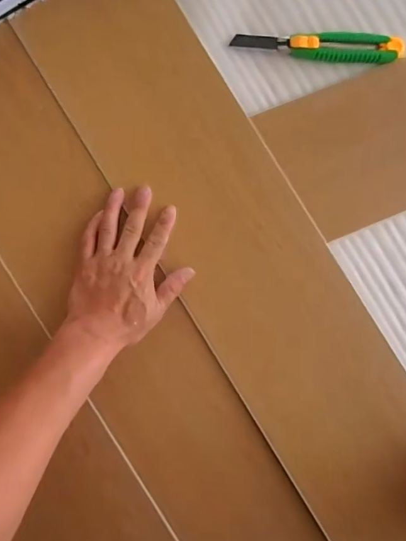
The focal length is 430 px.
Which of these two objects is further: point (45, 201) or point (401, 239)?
point (401, 239)

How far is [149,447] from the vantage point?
0.527m

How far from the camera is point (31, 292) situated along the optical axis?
1.610 feet

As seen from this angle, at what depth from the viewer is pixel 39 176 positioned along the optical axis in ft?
1.586

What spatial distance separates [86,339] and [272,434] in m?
0.252

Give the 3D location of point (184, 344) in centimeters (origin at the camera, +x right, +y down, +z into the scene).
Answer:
(-2.2, 8.6, 51.8)

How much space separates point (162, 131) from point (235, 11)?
0.582ft

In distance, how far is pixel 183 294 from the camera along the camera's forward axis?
0.512 meters

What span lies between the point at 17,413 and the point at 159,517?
0.819 ft

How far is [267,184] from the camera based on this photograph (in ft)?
1.668

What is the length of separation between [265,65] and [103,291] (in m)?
0.337

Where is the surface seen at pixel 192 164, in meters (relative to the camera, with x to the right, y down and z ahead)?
(-0.013, -0.129, 0.511)

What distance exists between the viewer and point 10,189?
0.480 metres

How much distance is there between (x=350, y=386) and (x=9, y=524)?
37.6 cm

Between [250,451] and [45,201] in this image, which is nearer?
[45,201]

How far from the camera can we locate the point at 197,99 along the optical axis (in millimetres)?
508

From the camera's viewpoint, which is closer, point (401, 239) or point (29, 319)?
point (29, 319)

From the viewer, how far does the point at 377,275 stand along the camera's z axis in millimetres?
545

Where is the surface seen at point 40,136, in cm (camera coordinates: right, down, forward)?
(-19.0, -15.7, 48.3)

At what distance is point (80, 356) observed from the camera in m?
0.425

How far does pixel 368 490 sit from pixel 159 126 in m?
0.503
